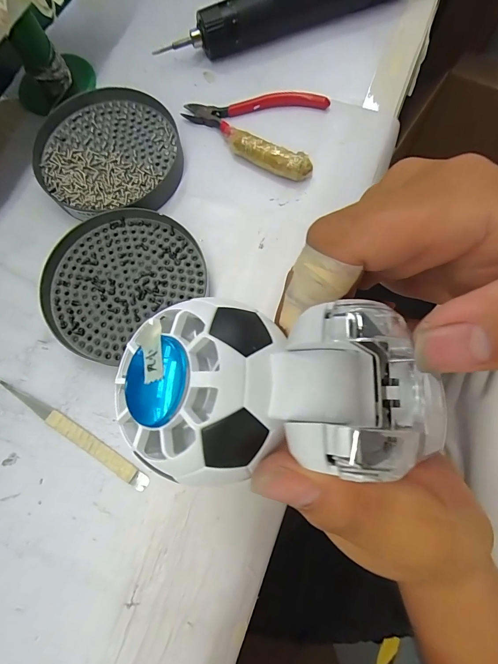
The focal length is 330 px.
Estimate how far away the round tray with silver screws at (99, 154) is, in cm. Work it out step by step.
Opposite edges: (32, 156), (184, 156)
Real span across the line of sight: about 12.3 cm
Apparent span = 184 - 32 = 152 px
Distance from the camera = focal length * real span / apparent span = 330 * 12.3 / 152 = 26.7 cm
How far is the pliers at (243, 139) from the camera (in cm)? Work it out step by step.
Opposite edges: (181, 115), (329, 99)
Real span across the line of sight: about 12.2 cm
Apparent span = sqrt((329 - 181)^2 + (115 - 99)^2) = 149 px
Distance from the camera = focal length * real span / apparent span = 330 * 12.2 / 149 = 27.0 cm
